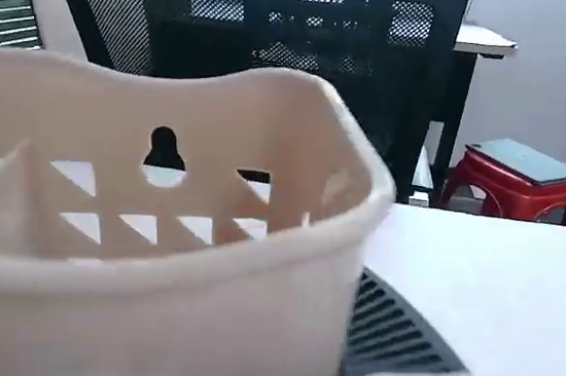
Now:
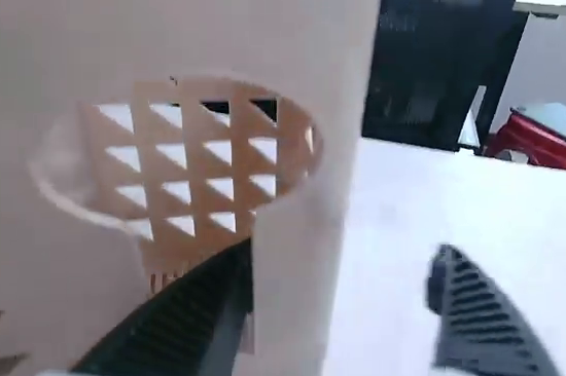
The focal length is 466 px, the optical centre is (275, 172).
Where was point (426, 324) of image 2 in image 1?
hidden
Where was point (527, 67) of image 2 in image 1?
[481, 103]
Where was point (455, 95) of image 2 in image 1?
[407, 139]
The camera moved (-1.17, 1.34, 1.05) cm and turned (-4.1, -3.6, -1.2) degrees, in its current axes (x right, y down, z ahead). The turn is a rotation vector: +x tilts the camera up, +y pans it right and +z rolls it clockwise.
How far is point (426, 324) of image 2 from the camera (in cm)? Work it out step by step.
Match in image 1: hidden, so can't triangulate
Depth ~ 22.9 cm
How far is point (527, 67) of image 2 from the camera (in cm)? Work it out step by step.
Match in image 1: (481, 103)
Lens distortion: small
Without the rotation = (481, 103) rotated by (4.1, 3.6, 1.2) degrees = (522, 71)
Parallax in x = 522 - 527 = -5 px, too small to triangulate
Depth ~ 172.7 cm
